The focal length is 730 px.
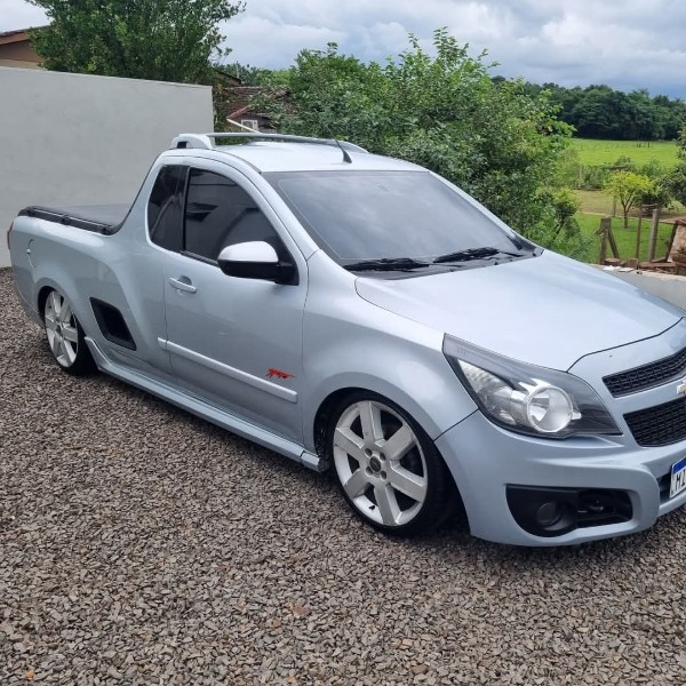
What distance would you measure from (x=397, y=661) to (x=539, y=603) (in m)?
0.65

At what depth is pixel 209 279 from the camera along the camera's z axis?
3.83 metres

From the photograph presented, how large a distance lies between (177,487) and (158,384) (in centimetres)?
98

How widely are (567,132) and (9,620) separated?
11.6m

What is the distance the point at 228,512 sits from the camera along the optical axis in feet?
11.2

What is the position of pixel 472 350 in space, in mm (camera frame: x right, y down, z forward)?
(505, 29, 2824)

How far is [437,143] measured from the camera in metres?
9.20

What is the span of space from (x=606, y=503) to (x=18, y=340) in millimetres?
5296

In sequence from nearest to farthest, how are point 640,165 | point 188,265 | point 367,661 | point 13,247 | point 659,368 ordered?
point 367,661 → point 659,368 → point 188,265 → point 13,247 → point 640,165

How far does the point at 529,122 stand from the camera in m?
11.1

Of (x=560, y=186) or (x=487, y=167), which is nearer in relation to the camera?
(x=487, y=167)

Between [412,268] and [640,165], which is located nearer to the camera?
[412,268]

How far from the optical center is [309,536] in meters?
3.22

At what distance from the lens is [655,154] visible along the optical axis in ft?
127

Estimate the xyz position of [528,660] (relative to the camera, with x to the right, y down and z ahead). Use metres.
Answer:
(0.63, 1.08, 2.47)

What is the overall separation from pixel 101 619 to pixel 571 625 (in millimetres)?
1718

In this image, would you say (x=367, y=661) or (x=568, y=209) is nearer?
(x=367, y=661)

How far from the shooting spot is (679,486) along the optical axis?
2979mm

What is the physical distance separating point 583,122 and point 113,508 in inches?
1262

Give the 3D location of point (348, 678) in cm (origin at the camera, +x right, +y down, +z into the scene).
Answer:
(2, 110, 239)

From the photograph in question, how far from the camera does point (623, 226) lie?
132 ft

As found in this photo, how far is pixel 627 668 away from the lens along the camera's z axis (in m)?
2.44

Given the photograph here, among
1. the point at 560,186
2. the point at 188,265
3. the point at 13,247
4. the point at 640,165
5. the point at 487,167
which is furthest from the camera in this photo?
the point at 640,165
